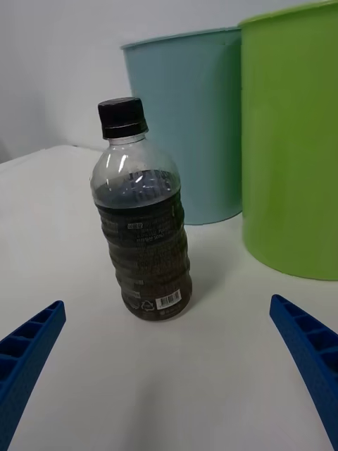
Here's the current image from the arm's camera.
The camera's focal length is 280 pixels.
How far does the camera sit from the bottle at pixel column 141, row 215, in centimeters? 19.1 centimeters
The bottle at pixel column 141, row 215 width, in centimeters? 6.2 centimeters
